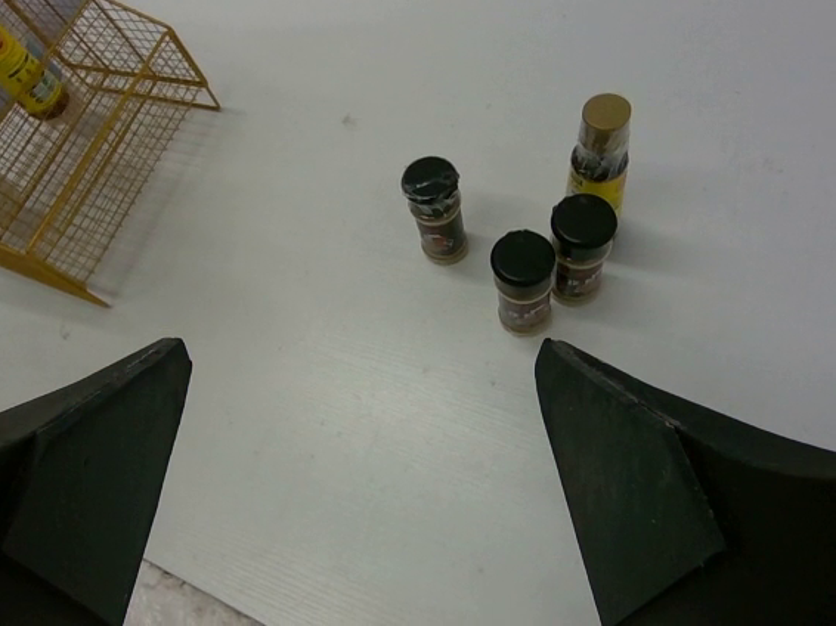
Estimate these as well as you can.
Not the length, the width: how wide is the outlying black-capped jar at pixel 430,179 (inches)? Answer in a sentence. -> From the image, the width of the outlying black-capped jar at pixel 430,179 is estimated at 1.4 in.
